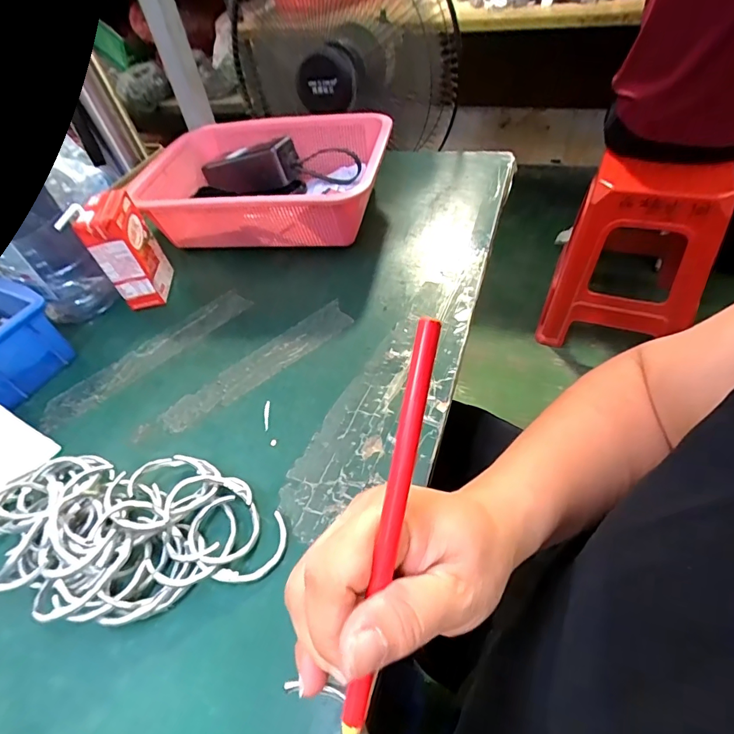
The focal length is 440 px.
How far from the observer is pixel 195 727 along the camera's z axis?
0.244m

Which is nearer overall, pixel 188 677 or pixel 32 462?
pixel 188 677

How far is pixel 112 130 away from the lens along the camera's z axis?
0.611 m

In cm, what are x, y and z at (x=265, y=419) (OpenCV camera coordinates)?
(-8.7, 4.5, 37.9)

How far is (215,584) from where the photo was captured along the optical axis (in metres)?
0.290

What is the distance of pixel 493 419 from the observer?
0.510m

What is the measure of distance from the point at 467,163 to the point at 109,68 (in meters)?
1.830

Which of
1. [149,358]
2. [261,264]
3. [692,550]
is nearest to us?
[692,550]

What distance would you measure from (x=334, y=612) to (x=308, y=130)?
23.72 inches

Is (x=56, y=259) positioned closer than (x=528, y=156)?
Yes

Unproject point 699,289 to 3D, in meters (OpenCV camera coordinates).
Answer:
(0.844, -0.195, 1.123)

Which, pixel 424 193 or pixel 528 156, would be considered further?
pixel 528 156

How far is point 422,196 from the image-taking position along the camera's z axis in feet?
1.926

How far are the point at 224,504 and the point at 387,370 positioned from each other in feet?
0.571

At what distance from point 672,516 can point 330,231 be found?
16.62 inches

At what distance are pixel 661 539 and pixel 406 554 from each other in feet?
0.346

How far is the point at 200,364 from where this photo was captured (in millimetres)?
438

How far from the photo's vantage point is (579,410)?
28.4 centimetres

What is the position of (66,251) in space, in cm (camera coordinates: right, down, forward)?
(-32.8, -12.6, 49.0)

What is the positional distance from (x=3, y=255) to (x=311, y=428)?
0.360 m

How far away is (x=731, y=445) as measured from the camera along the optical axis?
0.179 metres

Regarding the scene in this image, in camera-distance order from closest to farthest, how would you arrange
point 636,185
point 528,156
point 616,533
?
point 616,533, point 636,185, point 528,156

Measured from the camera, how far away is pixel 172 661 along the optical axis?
0.267 meters
